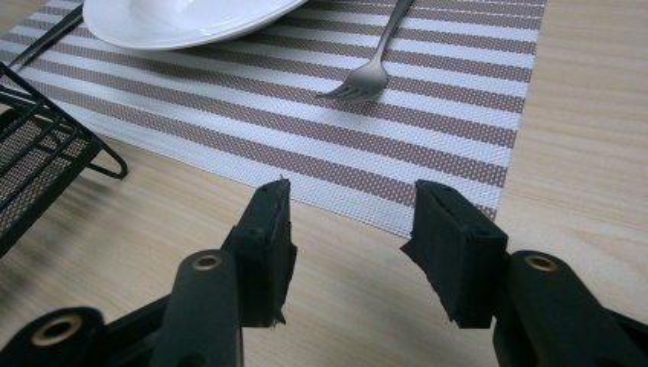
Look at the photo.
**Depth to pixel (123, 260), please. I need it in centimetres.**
16.2 centimetres.

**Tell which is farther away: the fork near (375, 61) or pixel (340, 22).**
Pixel (340, 22).

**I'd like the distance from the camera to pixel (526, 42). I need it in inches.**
7.5 inches.

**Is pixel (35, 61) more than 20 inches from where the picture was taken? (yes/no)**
No.

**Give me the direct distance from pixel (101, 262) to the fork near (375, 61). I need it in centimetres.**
18.4 centimetres.

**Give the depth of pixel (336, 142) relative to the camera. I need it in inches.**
6.9 inches.

